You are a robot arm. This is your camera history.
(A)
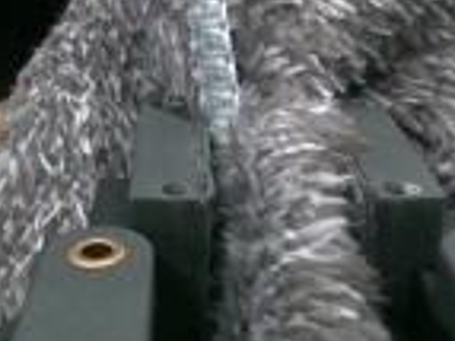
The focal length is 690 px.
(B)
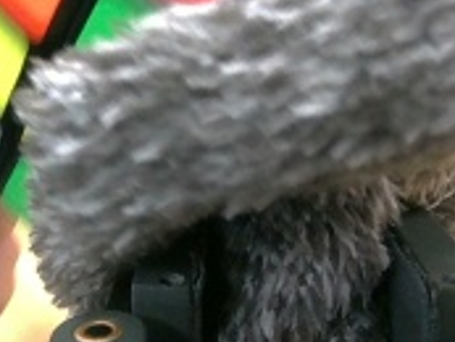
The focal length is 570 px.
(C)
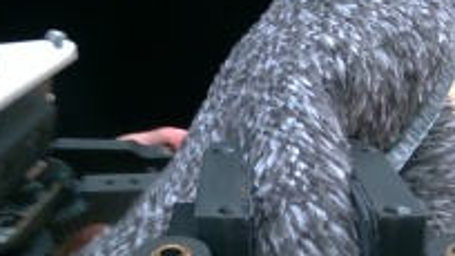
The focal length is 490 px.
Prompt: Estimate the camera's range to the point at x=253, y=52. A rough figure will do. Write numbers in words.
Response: one hundred twelve millimetres

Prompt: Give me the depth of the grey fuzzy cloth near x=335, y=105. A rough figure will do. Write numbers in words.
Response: ninety-four millimetres

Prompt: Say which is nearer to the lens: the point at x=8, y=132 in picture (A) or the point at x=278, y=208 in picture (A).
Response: the point at x=278, y=208 in picture (A)

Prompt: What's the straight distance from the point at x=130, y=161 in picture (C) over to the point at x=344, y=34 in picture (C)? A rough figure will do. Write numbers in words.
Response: one hundred thirty-two millimetres

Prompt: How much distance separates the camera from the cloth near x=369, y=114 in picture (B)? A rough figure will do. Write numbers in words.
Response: sixty-four millimetres

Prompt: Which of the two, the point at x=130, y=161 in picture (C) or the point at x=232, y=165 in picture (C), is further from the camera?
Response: the point at x=130, y=161 in picture (C)

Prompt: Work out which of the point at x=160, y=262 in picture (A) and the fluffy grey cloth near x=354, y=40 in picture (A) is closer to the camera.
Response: the point at x=160, y=262 in picture (A)

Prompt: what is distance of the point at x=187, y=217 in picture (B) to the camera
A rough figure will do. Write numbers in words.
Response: seventy-three millimetres

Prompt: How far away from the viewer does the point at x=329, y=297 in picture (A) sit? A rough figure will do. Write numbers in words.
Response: seventy-three millimetres

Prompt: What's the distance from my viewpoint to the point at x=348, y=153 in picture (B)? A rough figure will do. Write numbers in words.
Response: sixty-seven millimetres

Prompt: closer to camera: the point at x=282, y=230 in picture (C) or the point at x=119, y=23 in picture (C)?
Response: the point at x=282, y=230 in picture (C)

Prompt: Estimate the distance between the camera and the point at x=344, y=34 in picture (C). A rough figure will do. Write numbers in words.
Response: one hundred two millimetres

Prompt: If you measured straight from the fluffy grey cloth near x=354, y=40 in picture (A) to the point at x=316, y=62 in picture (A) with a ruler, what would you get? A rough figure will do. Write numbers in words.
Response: eight millimetres

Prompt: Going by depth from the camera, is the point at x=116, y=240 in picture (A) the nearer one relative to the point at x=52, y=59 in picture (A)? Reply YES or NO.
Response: YES

